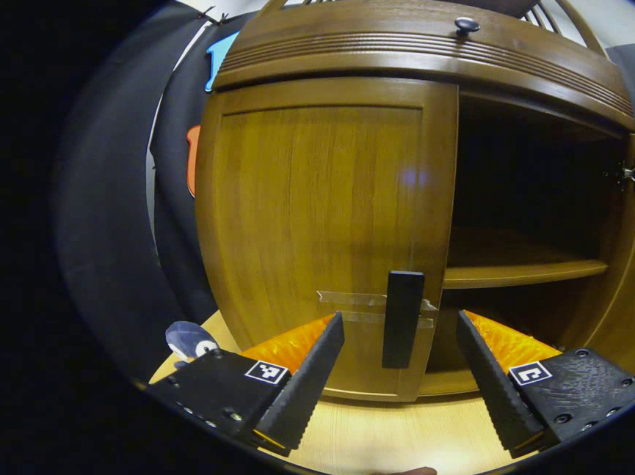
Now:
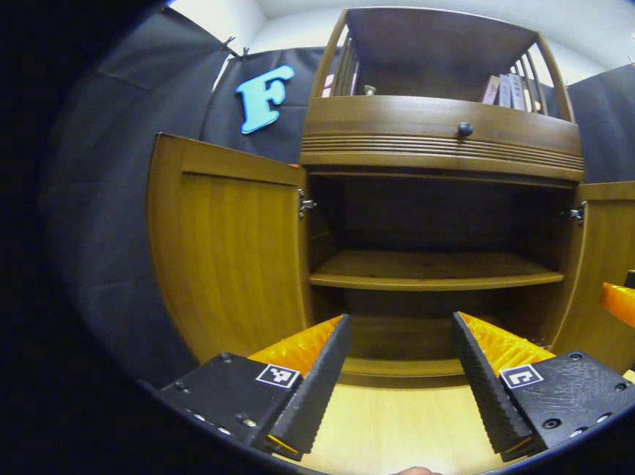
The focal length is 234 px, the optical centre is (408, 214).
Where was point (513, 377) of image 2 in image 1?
on the gripper
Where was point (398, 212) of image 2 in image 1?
hidden
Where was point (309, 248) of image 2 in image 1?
hidden
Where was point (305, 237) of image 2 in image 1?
hidden
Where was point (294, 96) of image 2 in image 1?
hidden
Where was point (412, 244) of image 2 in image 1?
hidden
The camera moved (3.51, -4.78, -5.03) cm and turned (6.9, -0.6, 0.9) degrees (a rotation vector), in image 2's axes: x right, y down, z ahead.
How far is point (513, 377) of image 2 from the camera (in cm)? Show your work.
In image 1: it moves with the camera, so can't triangulate
Estimated depth: about 6.2 cm
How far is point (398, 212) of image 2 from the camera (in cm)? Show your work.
In image 1: hidden, so can't triangulate
Estimated depth: about 65.5 cm
